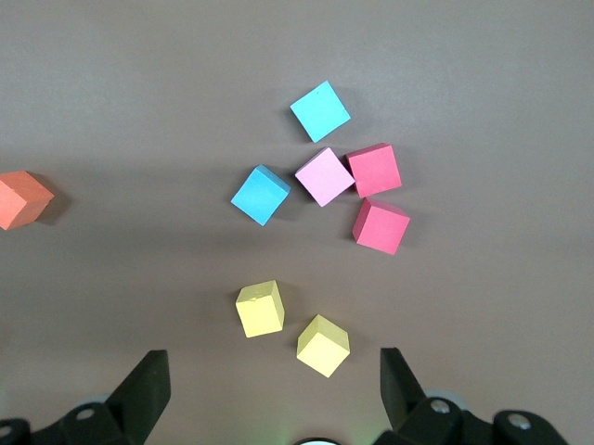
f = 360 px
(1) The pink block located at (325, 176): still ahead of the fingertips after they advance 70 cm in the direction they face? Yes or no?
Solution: No.
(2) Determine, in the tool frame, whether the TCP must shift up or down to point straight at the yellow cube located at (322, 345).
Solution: Down.
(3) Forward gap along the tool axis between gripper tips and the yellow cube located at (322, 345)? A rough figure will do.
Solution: About 0.38 m.
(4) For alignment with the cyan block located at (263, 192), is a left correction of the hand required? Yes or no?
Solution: Yes.
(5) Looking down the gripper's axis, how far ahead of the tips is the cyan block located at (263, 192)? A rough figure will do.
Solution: About 0.35 m.
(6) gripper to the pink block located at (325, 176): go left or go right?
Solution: Right.
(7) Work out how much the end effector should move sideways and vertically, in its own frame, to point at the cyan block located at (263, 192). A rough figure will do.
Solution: Left 0.04 m, up 0.06 m.
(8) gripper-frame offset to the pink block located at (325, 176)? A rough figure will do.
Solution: Right 0.05 m, up 0.09 m, forward 0.34 m.
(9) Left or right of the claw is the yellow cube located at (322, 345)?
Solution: Right.
